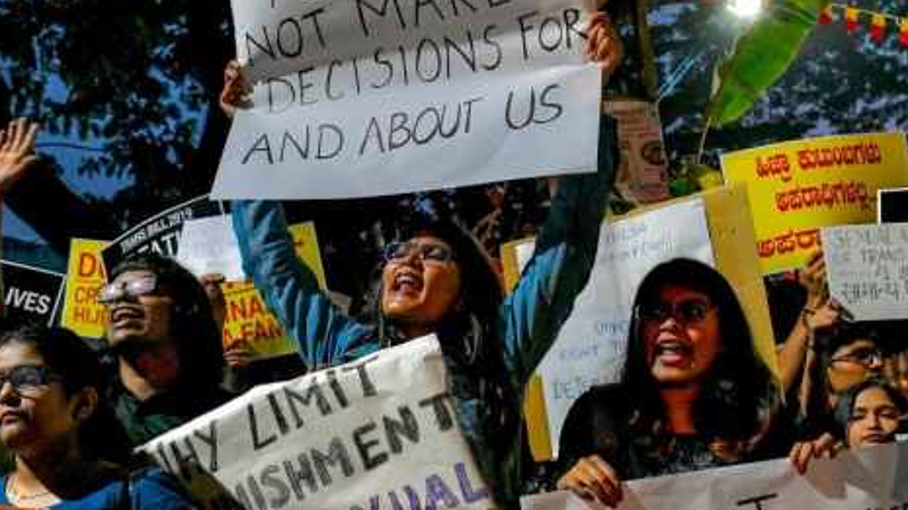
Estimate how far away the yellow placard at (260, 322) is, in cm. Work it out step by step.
Opposite edges: (251, 282), (251, 357)
True span ≈ 21.1 cm
Span in pixels = 357 - 282 = 75 px
Focal length ≈ 1730 px
Distance from the camera = focal length · true span / span in pixels = 1730 · 21.1 / 75 = 486.7 cm
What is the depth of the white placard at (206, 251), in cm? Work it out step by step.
Opposite edges: (175, 255), (240, 255)
True span ≈ 17.7 cm
Span in pixels = 240 - 175 = 65 px
Distance from the camera = focal length · true span / span in pixels = 1730 · 17.7 / 65 = 471.1 cm
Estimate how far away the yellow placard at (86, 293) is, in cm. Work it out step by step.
Opposite edges: (88, 238), (82, 336)
True span ≈ 29.7 cm
Span in pixels = √((88 - 82)² + (336 - 238)²) = 98 px
Distance from the camera = focal length · true span / span in pixels = 1730 · 29.7 / 98 = 524.3 cm
